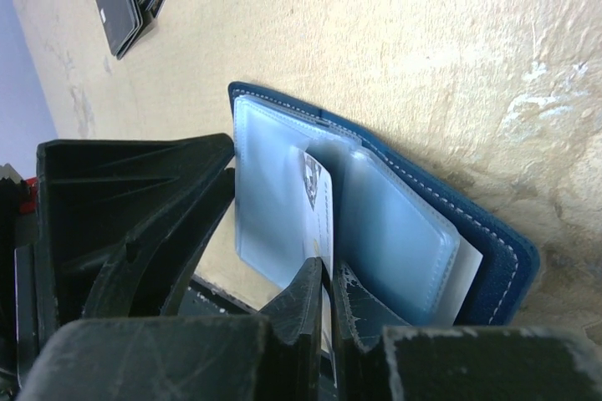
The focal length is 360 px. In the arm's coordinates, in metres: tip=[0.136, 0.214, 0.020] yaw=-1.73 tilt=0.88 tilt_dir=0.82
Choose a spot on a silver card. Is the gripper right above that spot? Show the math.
Silver card: pixel (319, 209)
Going straight down, the gripper lands at: (358, 254)
Gap right in the picture ≈ -0.002 m
Gap up in the picture ≈ 0.027 m
Picture right, in the arm's axes = (cos(yaw), sin(yaw)) = (cos(-1.73), sin(-1.73)) = (-0.159, -0.987)
Picture up, in the arm's axes = (-sin(yaw), cos(yaw)) = (0.987, -0.159)
Move = gap right · picture right + gap up · picture up = -0.002 · (-0.159, -0.987) + 0.027 · (0.987, -0.159) = (0.027, -0.002) m
Goal = tip + move = (0.136, 0.214) + (0.027, -0.002) = (0.163, 0.212) m
Length of the move = √(0.027² + (-0.002)²) = 0.027 m
Lined up (within 0.02 m)? 0.027 ≥ 0.02, so no
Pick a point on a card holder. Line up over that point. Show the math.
Card holder: pixel (499, 259)
Going straight down, the gripper lands at: (358, 254)
Gap right in the picture ≈ 0.060 m
Gap up in the picture ≈ 0.024 m
Picture right, in the arm's axes = (cos(yaw), sin(yaw)) = (cos(-1.73), sin(-1.73)) = (-0.159, -0.987)
Picture up, in the arm's axes = (-sin(yaw), cos(yaw)) = (0.987, -0.159)
Move = gap right · picture right + gap up · picture up = 0.060 · (-0.159, -0.987) + 0.024 · (0.987, -0.159) = (0.014, -0.063) m
Goal = tip + move = (0.136, 0.214) + (0.014, -0.063) = (0.150, 0.151) m
Length of the move = √(0.014² + (-0.063)²) = 0.065 m
Already lined up (within 0.02 m)? 0.065 ≥ 0.02, so no
